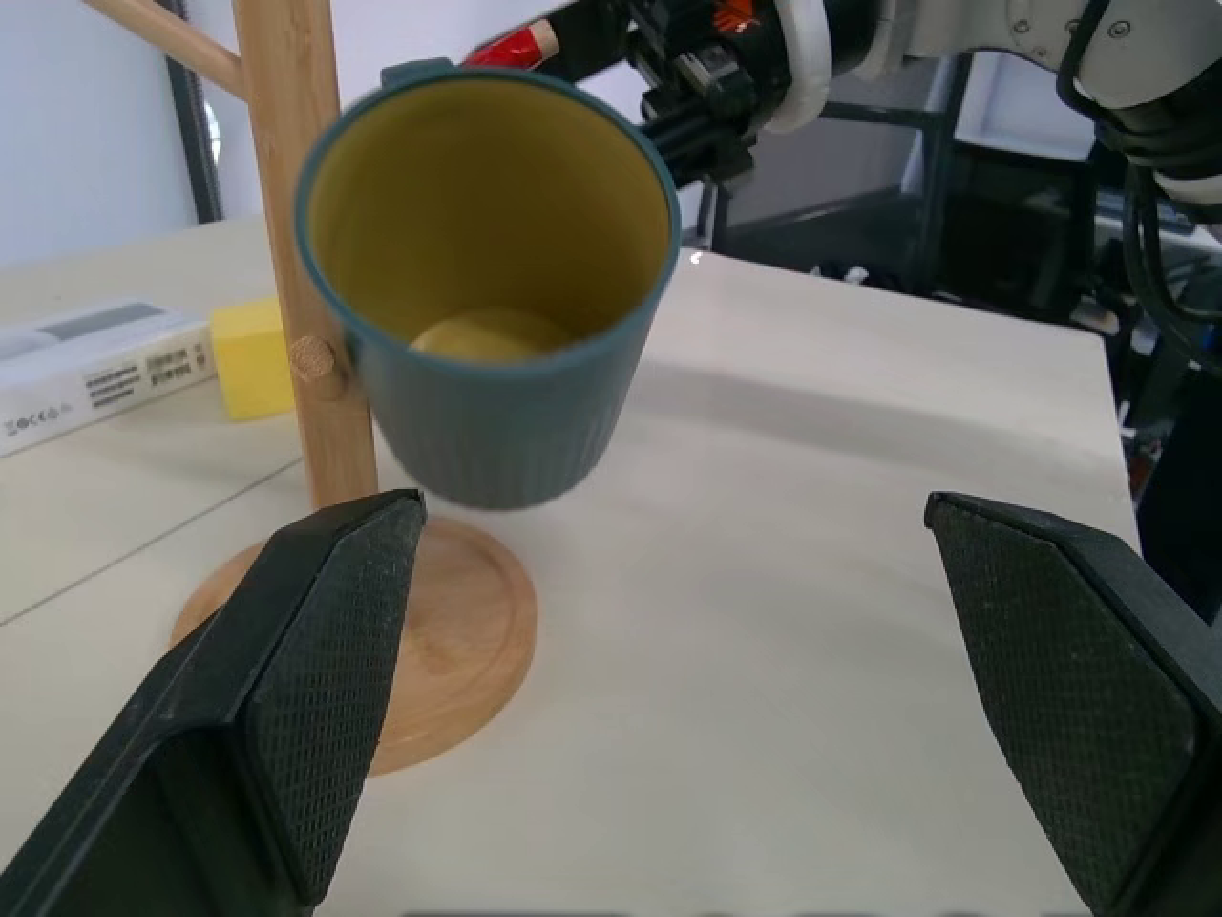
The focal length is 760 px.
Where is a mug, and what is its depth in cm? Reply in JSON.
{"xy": [489, 319], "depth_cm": 23.3}
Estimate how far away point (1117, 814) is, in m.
0.064
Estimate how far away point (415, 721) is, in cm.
24.1
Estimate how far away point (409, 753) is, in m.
0.237
